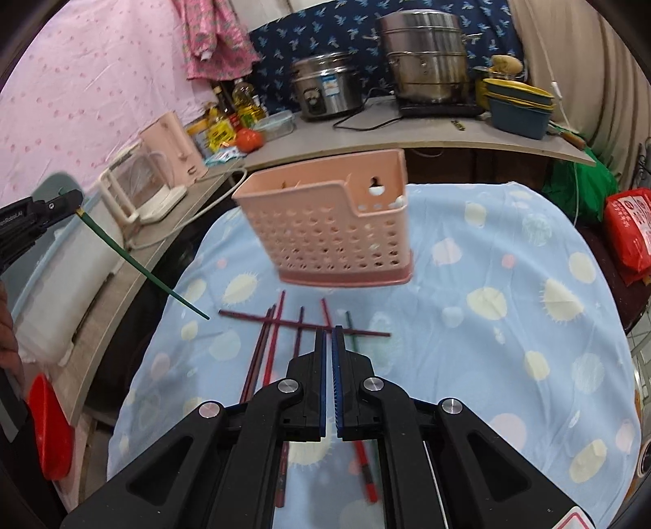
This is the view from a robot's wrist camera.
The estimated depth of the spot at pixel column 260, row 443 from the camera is 49 millimetres.
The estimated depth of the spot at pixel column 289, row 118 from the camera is 748 millimetres.
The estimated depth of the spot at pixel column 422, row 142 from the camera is 514 millimetres.
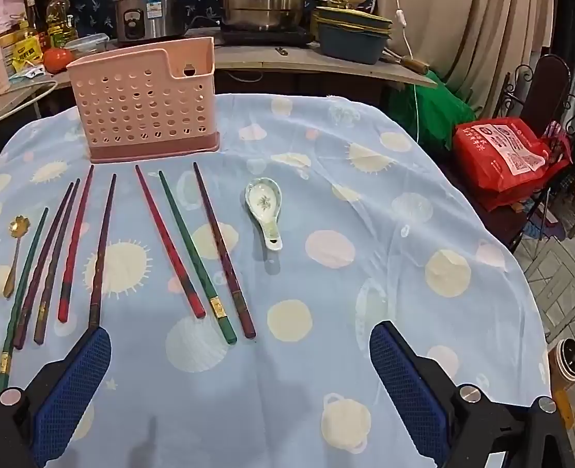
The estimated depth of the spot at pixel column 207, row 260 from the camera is 273 millimetres.
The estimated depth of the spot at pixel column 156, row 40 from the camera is 847 millimetres.
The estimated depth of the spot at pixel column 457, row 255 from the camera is 279 millimetres.
